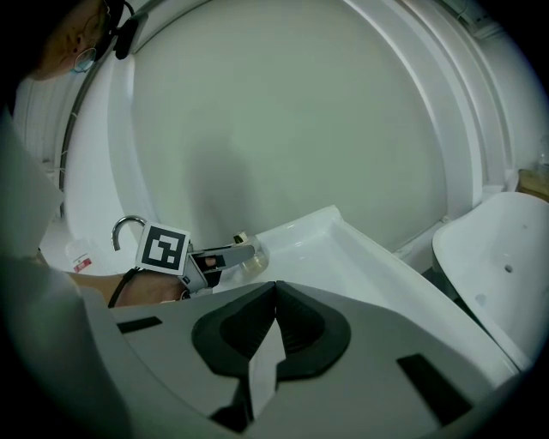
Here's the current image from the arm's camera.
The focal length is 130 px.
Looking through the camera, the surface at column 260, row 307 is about 3.2 inches away.
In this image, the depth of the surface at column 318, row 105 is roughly 14.4 inches.
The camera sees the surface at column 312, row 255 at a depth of 10.5 inches.
